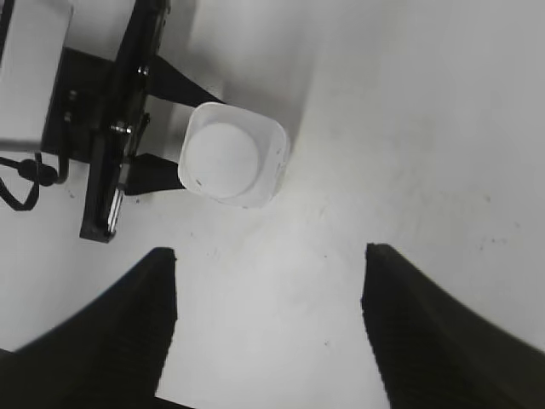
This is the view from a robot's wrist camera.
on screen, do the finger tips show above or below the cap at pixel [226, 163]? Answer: below
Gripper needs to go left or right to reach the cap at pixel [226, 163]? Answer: left
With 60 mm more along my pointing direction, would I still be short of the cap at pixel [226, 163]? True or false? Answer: true
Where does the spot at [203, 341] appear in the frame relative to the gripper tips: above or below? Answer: below
